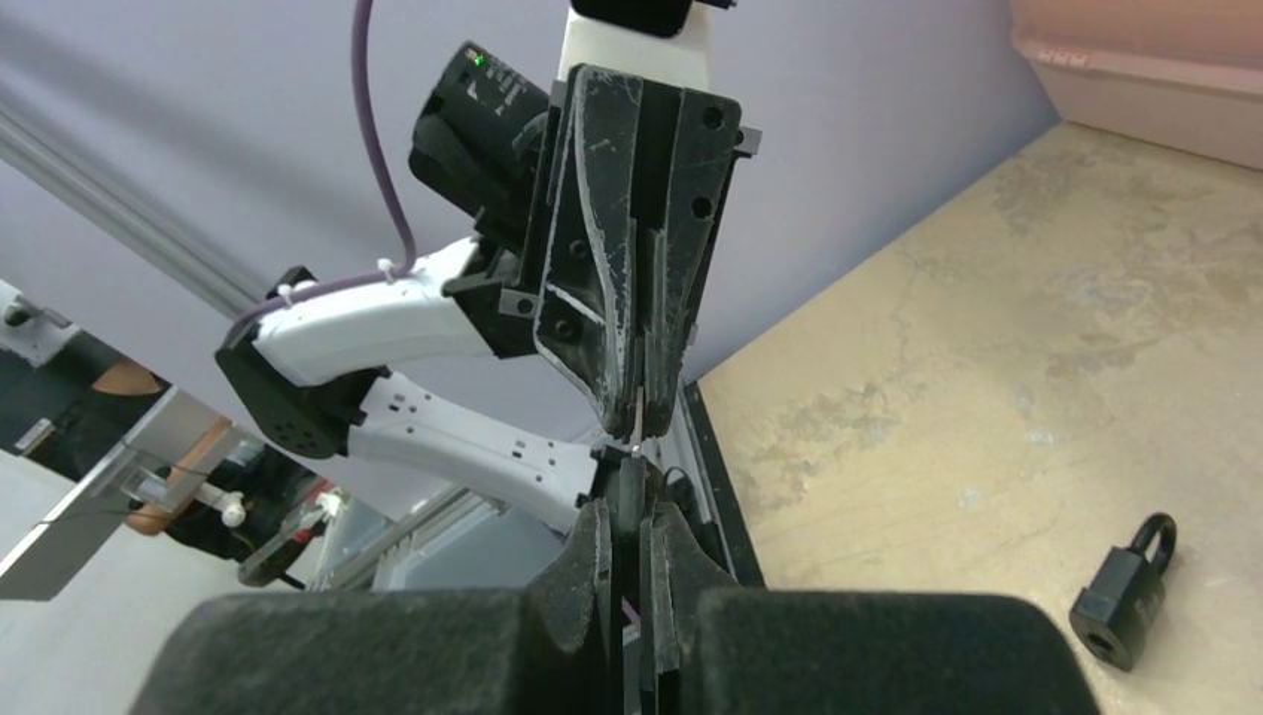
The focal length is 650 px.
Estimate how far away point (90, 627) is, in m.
2.185
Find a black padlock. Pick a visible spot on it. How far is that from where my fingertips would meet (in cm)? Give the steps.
Where the fingertips would meet: at (635, 481), depth ~ 14.8 cm
Black padlock: at (1116, 609), depth ~ 34.1 cm
Forward = object depth - fingertip depth = 34.1 - 14.8 = 19.3 cm
Right of the fingertips ~ 25.4 cm
Down from the fingertips ~ 10.4 cm
Distance = sqrt(forward**2 + right**2 + down**2) = sqrt(19.3**2 + 25.4**2 + 10.4**2) = 33.6 cm
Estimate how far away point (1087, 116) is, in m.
0.630
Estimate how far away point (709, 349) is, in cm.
83.6
